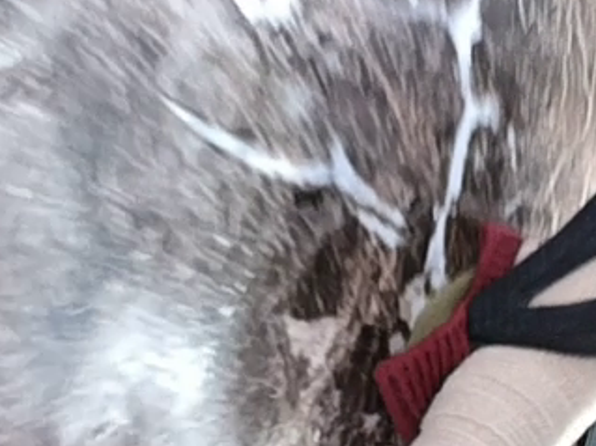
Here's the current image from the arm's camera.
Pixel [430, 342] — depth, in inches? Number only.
6.4
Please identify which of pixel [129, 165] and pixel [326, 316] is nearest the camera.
pixel [129, 165]
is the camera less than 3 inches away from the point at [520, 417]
no
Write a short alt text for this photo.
Blurry view of pale, branching shapes over a mottled brown and grey surface
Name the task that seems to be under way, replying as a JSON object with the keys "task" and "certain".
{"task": "possibly reaching toward or handling pale branch-like pieces", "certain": false}
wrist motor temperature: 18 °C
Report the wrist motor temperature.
18 °C
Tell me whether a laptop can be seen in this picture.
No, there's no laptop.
